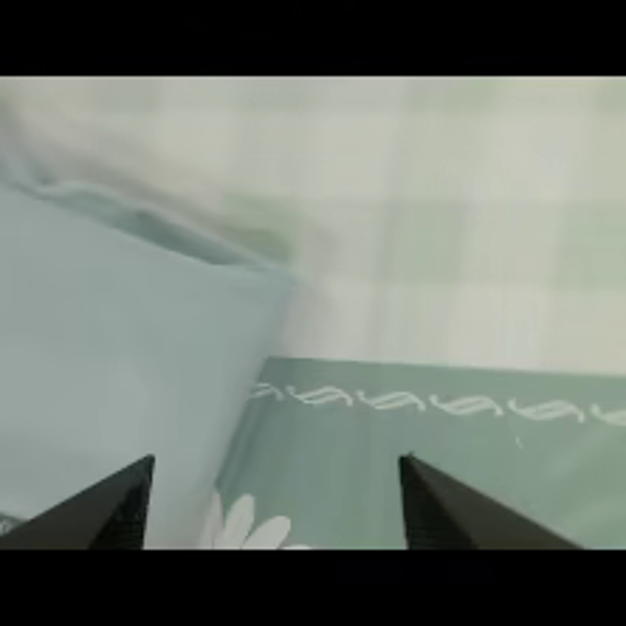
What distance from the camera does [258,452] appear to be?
348 mm

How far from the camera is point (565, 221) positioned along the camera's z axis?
305 mm

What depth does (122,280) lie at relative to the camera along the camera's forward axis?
349 millimetres

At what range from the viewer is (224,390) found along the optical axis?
0.35m

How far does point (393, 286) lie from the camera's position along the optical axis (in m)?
0.32

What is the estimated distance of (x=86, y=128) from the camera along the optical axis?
344 mm

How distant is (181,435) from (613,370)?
221 millimetres

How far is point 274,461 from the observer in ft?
1.14

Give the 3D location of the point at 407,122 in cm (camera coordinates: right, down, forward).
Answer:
(4.4, -8.9, 31.1)

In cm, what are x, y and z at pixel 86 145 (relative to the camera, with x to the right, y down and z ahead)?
(-12.2, -9.0, 34.5)

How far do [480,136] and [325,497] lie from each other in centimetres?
19.5

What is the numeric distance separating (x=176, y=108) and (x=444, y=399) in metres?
0.20

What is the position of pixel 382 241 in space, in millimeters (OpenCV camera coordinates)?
(34, -35, 322)

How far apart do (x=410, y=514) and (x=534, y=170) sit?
18.5 cm

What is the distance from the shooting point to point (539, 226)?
0.31 metres

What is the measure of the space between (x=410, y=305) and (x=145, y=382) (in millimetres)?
151

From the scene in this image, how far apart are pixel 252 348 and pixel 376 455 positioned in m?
0.09

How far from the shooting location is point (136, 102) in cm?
33.6
